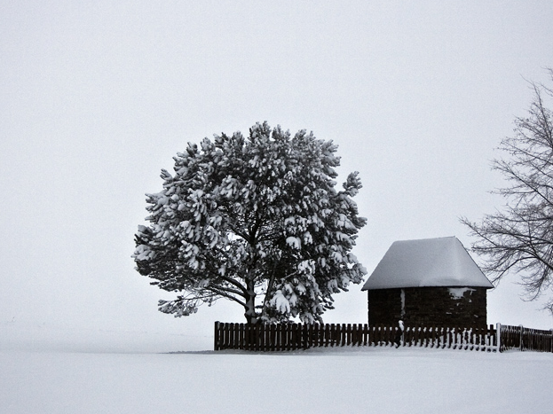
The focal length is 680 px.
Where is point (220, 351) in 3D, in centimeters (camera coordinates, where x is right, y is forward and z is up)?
(-251, 3097, -649)

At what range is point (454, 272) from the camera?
32716 millimetres

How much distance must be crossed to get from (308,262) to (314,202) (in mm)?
2754

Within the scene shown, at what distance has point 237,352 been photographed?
30.0 meters

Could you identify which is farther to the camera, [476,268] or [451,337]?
[476,268]

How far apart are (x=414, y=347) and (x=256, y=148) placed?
445 inches

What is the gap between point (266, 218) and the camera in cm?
3249

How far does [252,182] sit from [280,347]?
25.0ft

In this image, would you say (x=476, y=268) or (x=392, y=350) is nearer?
(x=392, y=350)

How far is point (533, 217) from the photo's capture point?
33678 millimetres

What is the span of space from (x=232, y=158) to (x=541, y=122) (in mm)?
16069

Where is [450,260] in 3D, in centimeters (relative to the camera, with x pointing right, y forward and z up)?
(851, 3342, -261)

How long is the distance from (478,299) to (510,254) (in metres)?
3.20

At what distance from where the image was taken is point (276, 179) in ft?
103

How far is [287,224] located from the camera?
100 ft

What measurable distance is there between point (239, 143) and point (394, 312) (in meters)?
11.5

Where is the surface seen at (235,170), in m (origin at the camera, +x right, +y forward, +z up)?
(-1.93, 32.19, 1.71)

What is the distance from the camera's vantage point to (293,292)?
1200 inches

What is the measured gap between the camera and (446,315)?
32.4 metres

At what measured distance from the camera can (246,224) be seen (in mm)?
32765
